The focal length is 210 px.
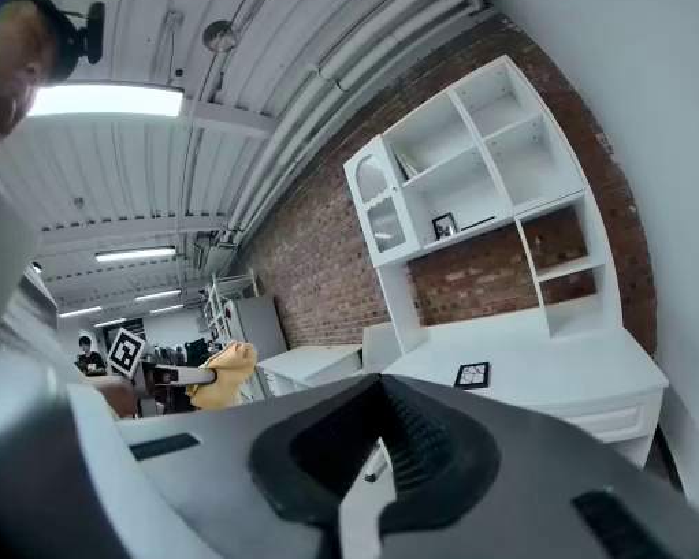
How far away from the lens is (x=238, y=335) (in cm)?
234.6

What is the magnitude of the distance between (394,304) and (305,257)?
1.304 meters

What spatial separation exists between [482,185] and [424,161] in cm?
36.1

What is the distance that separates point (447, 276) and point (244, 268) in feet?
11.723

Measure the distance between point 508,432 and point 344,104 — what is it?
1934 millimetres

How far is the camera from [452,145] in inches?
34.90

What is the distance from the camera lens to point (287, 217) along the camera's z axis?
92.08 inches

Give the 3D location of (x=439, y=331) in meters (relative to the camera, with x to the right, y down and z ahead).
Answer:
(0.520, 0.311, 1.111)

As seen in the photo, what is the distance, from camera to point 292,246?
91.59 inches

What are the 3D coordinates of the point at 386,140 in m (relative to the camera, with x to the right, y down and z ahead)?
(0.177, -0.751, 0.958)

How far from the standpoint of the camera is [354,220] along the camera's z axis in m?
1.590

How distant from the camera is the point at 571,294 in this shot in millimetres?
642

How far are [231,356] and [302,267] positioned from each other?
1.917m

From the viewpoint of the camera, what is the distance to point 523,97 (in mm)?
509

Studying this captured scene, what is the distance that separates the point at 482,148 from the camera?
0.619m

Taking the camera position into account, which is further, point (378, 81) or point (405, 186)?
point (378, 81)

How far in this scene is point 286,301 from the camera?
2588mm

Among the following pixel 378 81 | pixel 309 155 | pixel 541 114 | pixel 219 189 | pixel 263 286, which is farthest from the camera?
pixel 263 286

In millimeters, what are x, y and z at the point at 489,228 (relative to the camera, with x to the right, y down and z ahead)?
(622, -228, 776)

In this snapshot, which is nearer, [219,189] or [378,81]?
[378,81]

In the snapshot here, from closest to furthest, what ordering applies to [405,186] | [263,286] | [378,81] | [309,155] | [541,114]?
1. [541,114]
2. [405,186]
3. [378,81]
4. [309,155]
5. [263,286]

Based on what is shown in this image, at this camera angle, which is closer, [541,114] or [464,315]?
[541,114]

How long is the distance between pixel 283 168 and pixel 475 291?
206.2cm
